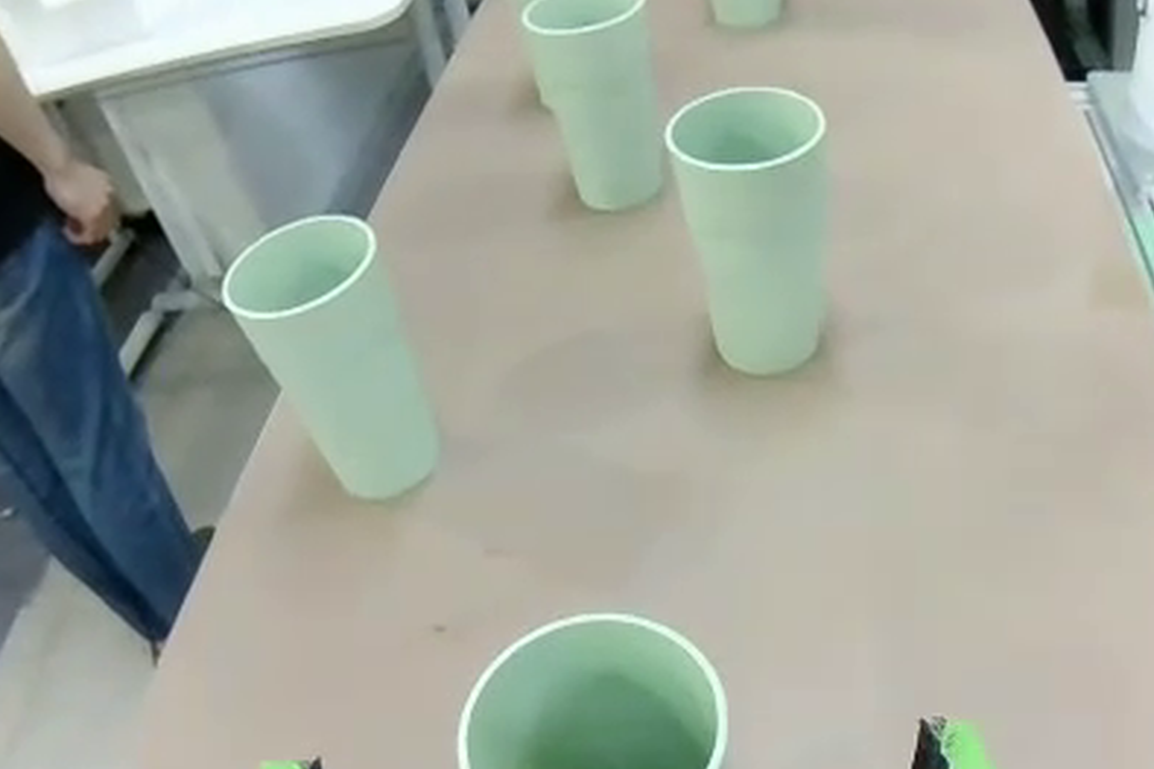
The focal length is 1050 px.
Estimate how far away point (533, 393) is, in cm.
68.9
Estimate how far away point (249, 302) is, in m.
0.569
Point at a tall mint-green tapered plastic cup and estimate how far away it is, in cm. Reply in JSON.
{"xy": [349, 375], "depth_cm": 57.0}
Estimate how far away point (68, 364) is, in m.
1.265
